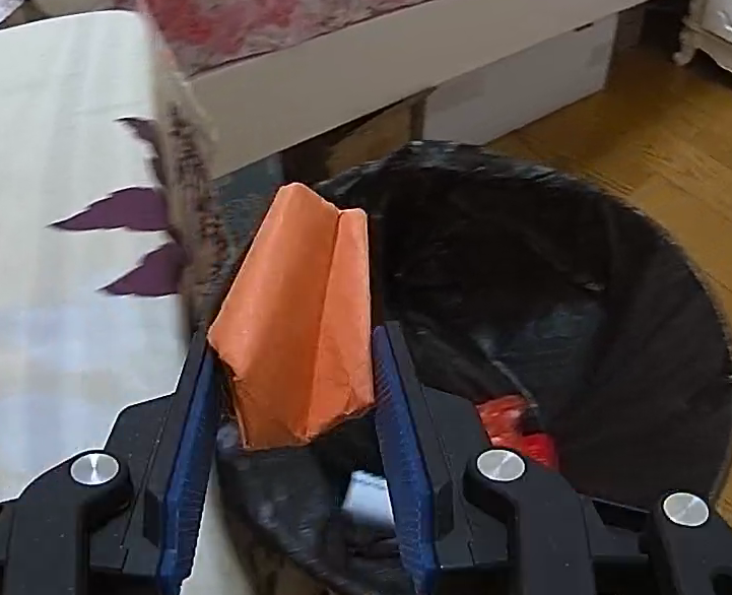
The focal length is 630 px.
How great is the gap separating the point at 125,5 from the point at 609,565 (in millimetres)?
667

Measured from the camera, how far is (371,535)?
0.252 metres

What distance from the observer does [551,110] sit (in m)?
1.390

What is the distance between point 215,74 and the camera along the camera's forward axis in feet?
2.415

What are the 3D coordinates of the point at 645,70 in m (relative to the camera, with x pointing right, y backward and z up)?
(0.813, -1.566, 0.607)

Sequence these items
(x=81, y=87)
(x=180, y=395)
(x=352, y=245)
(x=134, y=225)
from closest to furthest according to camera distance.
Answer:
(x=180, y=395)
(x=352, y=245)
(x=134, y=225)
(x=81, y=87)

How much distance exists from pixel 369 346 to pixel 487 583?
58 millimetres

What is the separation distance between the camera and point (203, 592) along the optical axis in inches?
6.12

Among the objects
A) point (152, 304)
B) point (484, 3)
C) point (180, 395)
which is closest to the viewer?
point (180, 395)

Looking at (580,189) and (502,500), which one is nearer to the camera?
(502,500)

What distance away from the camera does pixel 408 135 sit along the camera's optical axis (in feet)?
3.731

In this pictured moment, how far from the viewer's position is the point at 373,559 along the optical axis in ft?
0.780

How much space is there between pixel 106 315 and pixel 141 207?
0.059 metres

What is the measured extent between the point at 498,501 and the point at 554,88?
142.6 cm

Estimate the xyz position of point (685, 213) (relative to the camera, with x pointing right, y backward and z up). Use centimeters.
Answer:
(68.1, -119.1, 15.1)

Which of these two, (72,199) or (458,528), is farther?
(72,199)

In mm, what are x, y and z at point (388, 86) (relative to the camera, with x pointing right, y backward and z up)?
(40, -958, 334)

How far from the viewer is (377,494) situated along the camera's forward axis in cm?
29.3

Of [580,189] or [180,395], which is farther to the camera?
[580,189]

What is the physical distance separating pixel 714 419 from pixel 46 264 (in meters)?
0.304

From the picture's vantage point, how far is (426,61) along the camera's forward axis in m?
0.974

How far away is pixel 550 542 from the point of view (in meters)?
0.070

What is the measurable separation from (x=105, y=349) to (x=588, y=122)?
4.631 feet
